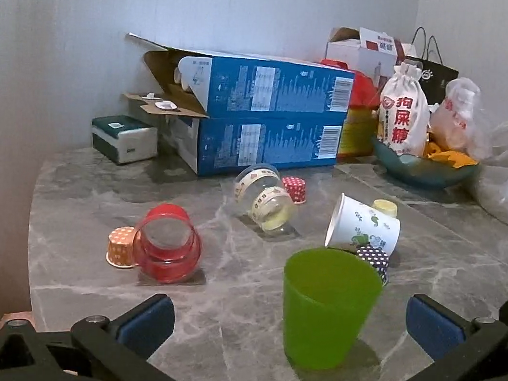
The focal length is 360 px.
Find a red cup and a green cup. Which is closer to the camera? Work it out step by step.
Red cup: at (178, 255), depth ~ 35.9 cm
Green cup: at (333, 289), depth ~ 27.5 cm
Comparison: 27.5 < 35.9
Answer: green cup
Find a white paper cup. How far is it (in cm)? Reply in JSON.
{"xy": [357, 224], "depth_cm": 42.5}
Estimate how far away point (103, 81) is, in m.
0.66
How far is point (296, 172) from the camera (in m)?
0.70
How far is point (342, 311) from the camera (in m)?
0.24
